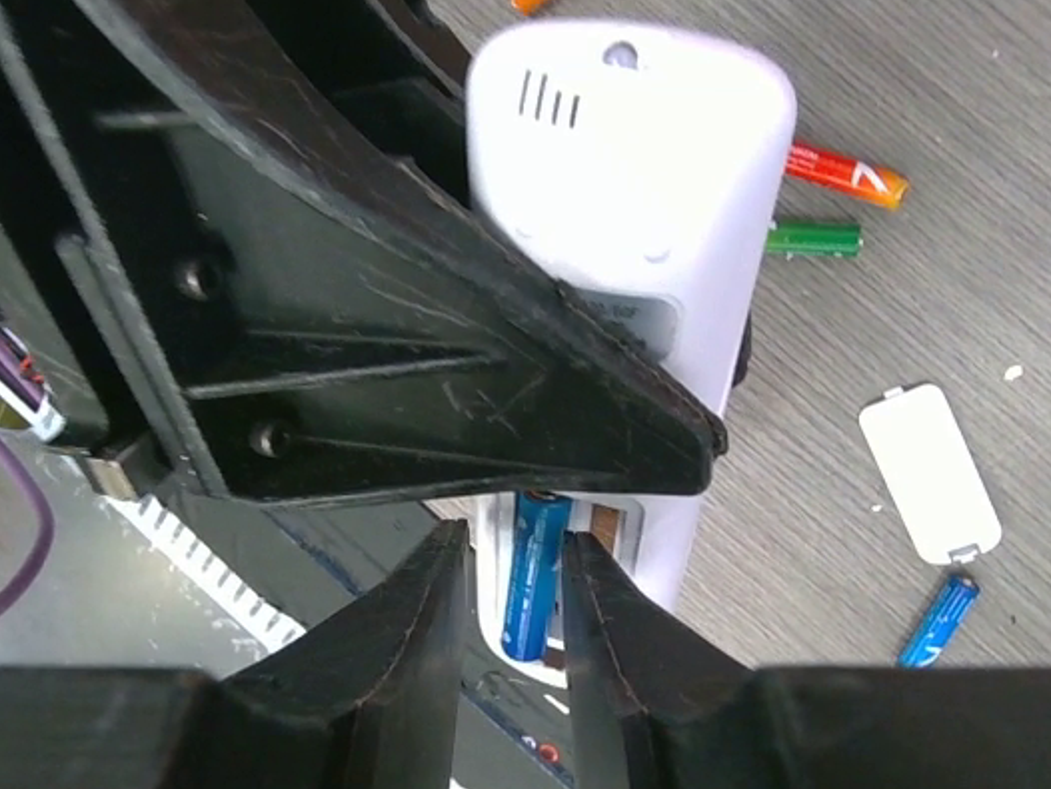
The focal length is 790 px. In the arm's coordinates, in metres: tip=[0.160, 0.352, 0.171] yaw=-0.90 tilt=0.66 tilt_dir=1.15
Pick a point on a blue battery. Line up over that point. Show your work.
Blue battery: pixel (538, 512)
Where the gripper would land: (515, 537)
Error right in the image ~ 0.006 m
Error up in the image ~ 0.007 m
Image right, in the arm's axes = (cos(yaw), sin(yaw)) = (cos(-0.90), sin(-0.90)) = (0.622, -0.783)
Image up, in the arm's axes = (-sin(yaw), cos(yaw)) = (0.783, 0.622)
Move = error right * image right + error up * image up = 0.006 * (0.622, -0.783) + 0.007 * (0.783, 0.622) = (0.009, 0.000) m
Goal = tip + move = (0.160, 0.352) + (0.009, 0.000) = (0.169, 0.352) m
Distance to move = sqrt(0.009**2 + 0.000**2) = 0.009 m
Lined up before moving (within 0.02 m)? 0.009 < 0.02, so yes
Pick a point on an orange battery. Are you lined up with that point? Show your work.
Orange battery: pixel (818, 166)
Where the gripper would land: (515, 537)
Error right in the image ~ 0.047 m
Error up in the image ~ 0.074 m
Image right, in the arm's axes = (cos(yaw), sin(yaw)) = (cos(-0.90), sin(-0.90)) = (0.622, -0.783)
Image up, in the arm's axes = (-sin(yaw), cos(yaw)) = (0.783, 0.622)
Move = error right * image right + error up * image up = 0.047 * (0.622, -0.783) + 0.074 * (0.783, 0.622) = (0.087, 0.009) m
Goal = tip + move = (0.160, 0.352) + (0.087, 0.009) = (0.247, 0.361) m
Distance to move = sqrt(0.087**2 + 0.009**2) = 0.087 m
Lined up (within 0.02 m)? 0.087 >= 0.02, so no
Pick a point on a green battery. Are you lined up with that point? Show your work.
Green battery: pixel (836, 238)
Where the gripper would land: (515, 537)
Error right in the image ~ 0.054 m
Error up in the image ~ 0.053 m
Image right, in the arm's axes = (cos(yaw), sin(yaw)) = (cos(-0.90), sin(-0.90)) = (0.622, -0.783)
Image up, in the arm's axes = (-sin(yaw), cos(yaw)) = (0.783, 0.622)
Move = error right * image right + error up * image up = 0.054 * (0.622, -0.783) + 0.053 * (0.783, 0.622) = (0.075, -0.009) m
Goal = tip + move = (0.160, 0.352) + (0.075, -0.009) = (0.235, 0.343) m
Distance to move = sqrt(0.075**2 + (-0.009)**2) = 0.076 m
Lined up (within 0.02 m)? 0.076 >= 0.02, so no
